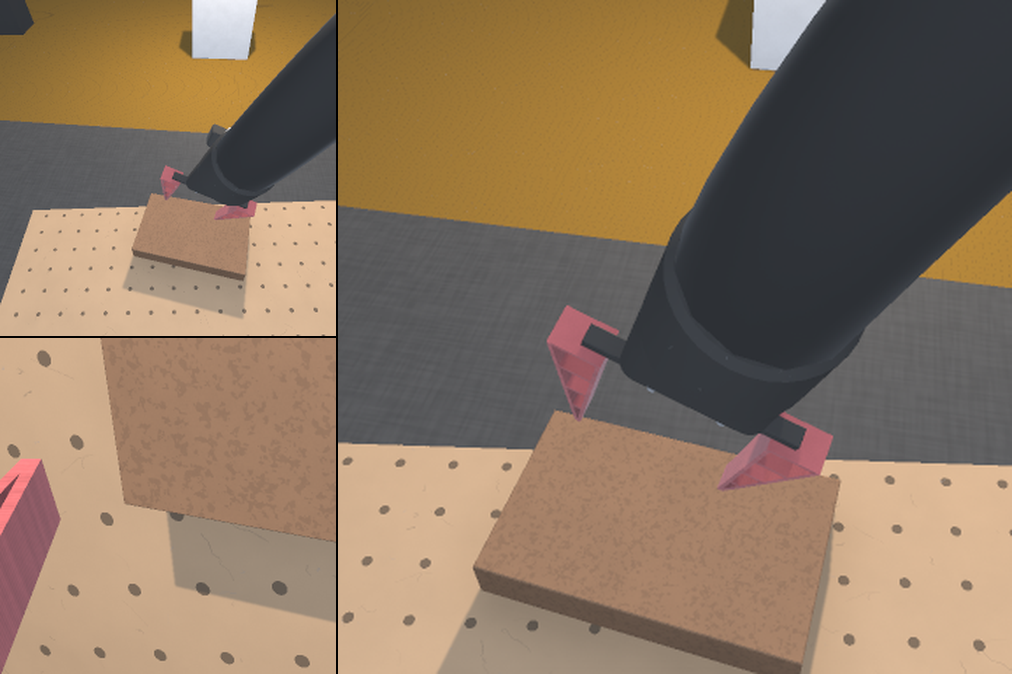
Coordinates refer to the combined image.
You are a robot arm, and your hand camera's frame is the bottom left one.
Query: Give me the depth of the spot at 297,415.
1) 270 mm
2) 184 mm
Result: 2)
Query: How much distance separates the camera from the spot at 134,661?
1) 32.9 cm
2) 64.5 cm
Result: 1)
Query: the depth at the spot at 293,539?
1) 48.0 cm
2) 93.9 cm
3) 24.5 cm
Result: 3)
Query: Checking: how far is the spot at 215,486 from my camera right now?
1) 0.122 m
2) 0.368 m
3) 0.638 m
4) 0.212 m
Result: 4)
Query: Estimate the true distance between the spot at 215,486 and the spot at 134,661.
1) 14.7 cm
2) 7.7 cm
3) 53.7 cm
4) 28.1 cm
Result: 1)
